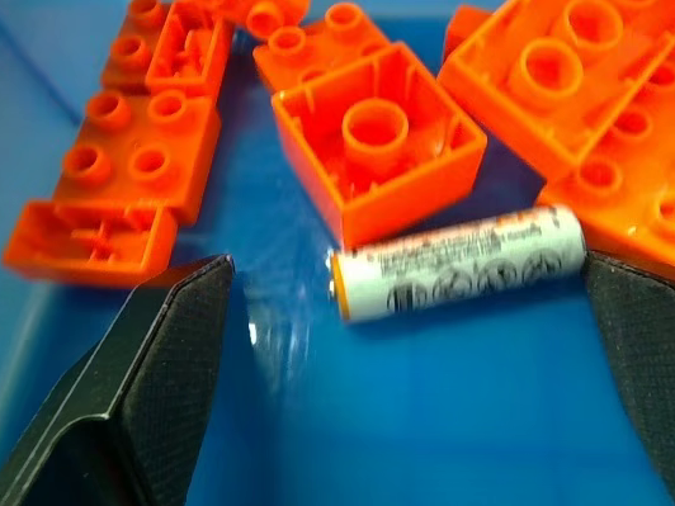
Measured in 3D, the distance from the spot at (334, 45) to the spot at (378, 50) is 1.1 cm.
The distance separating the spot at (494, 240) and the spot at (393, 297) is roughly 2.2 cm.
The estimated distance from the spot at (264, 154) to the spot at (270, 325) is 4.3 cm.
